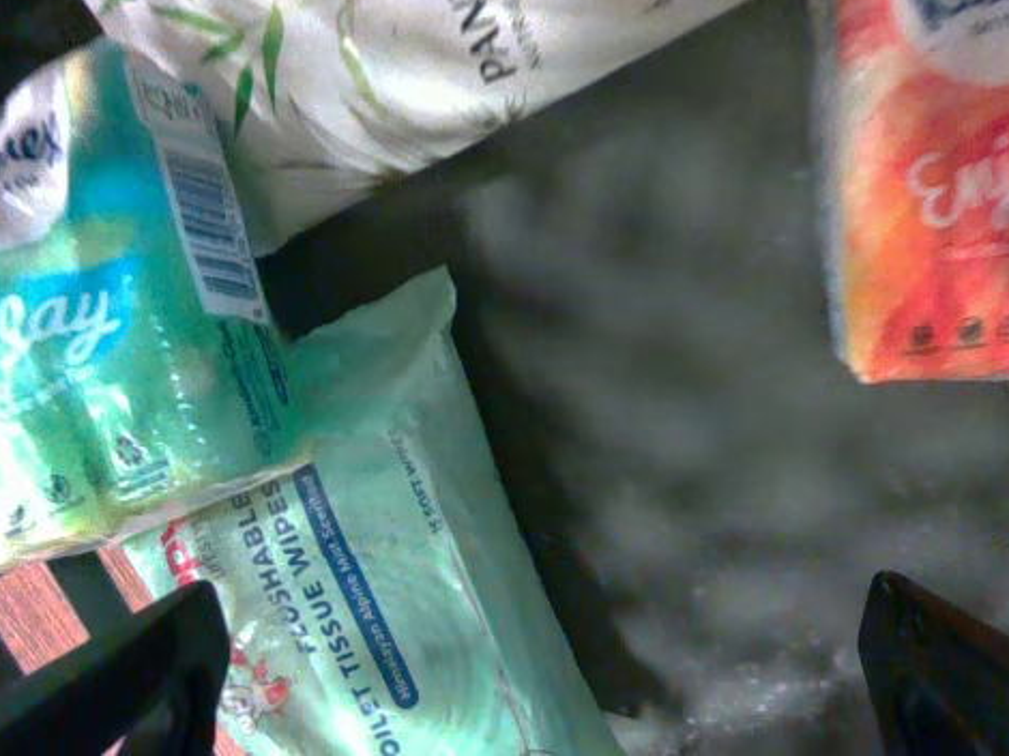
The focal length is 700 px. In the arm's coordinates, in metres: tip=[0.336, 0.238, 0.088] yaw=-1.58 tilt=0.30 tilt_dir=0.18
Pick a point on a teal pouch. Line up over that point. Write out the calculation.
Teal pouch: at (108, 370)
Going straight down, the gripper lands at: (560, 474)
Error right in the picture ~ -0.068 m
Error up in the picture ~ 0.031 m
Picture right, in the arm's axes = (cos(yaw), sin(yaw)) = (cos(-1.58), sin(-1.58)) = (-0.009, -1.000)
Picture up, in the arm's axes = (-sin(yaw), cos(yaw)) = (1.000, -0.009)
Move = error right * picture right + error up * picture up = -0.068 * (-0.009, -1.000) + 0.031 * (1.000, -0.009) = (0.032, 0.068) m
Target = tip + move = (0.336, 0.238) + (0.032, 0.068) = (0.368, 0.306) m
Distance to move = sqrt(0.032**2 + 0.068**2) = 0.075 m
Lined up before moving (within 0.02 m)? 0.075 >= 0.02, so no
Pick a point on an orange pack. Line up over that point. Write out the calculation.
Orange pack: at (997, 93)
Going straight down, the gripper lands at: (560, 474)
Error right in the picture ~ 0.072 m
Error up in the picture ~ 0.076 m
Picture right, in the arm's axes = (cos(yaw), sin(yaw)) = (cos(-1.58), sin(-1.58)) = (-0.009, -1.000)
Picture up, in the arm's axes = (-sin(yaw), cos(yaw)) = (1.000, -0.009)
Move = error right * picture right + error up * picture up = 0.072 * (-0.009, -1.000) + 0.076 * (1.000, -0.009) = (0.075, -0.073) m
Target = tip + move = (0.336, 0.238) + (0.075, -0.073) = (0.411, 0.165) m
Distance to move = sqrt(0.075**2 + (-0.073)**2) = 0.105 m
Lined up before moving (within 0.02 m)? 0.105 >= 0.02, so no
